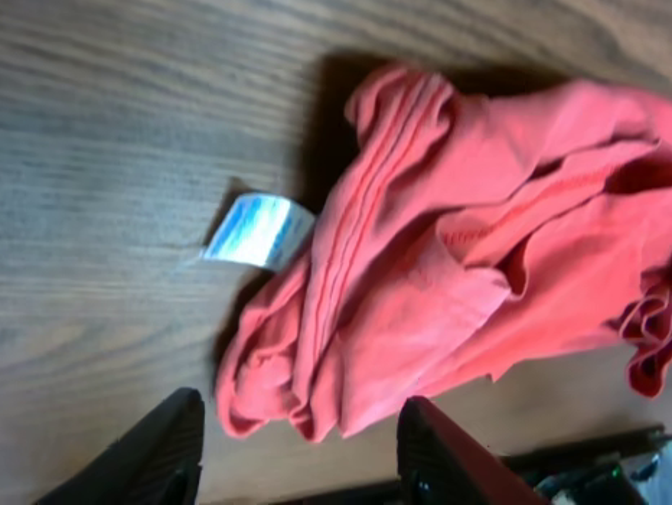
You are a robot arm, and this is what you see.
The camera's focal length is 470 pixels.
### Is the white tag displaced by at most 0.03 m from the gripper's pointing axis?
yes

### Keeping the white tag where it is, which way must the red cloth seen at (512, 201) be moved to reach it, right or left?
left

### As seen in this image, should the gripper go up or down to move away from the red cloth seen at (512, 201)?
down

